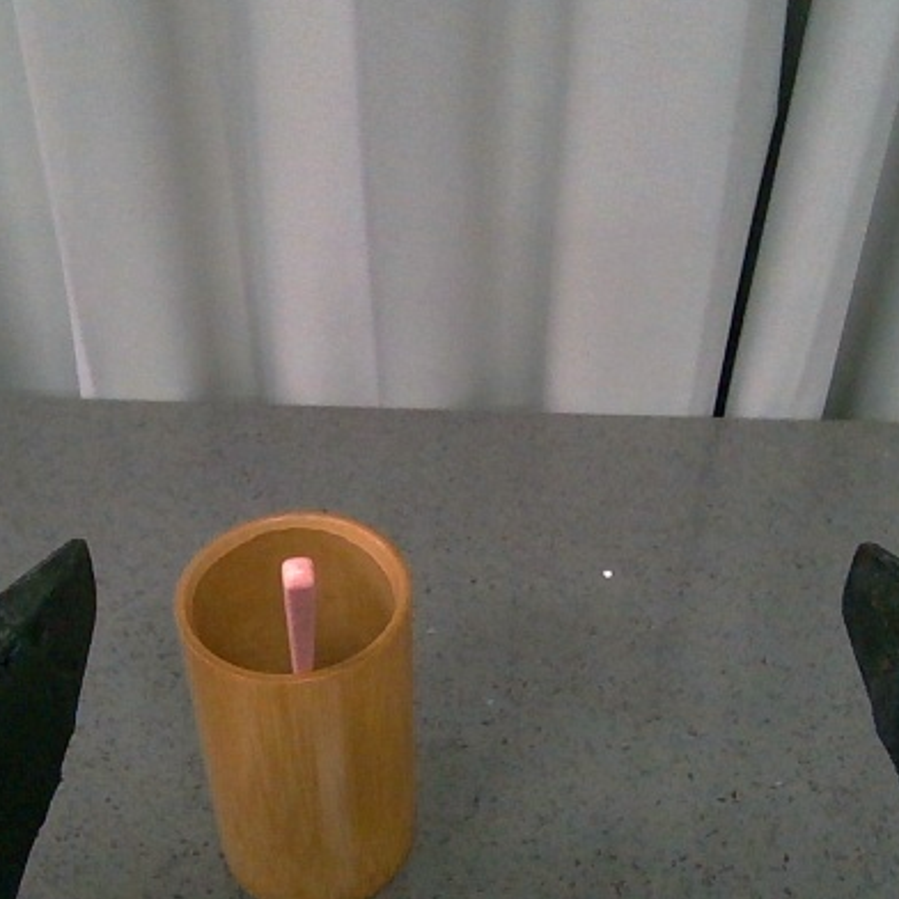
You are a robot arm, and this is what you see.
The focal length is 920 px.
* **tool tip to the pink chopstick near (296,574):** 4.4 in
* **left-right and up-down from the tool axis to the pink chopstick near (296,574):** 1.0 in left and 2.9 in down
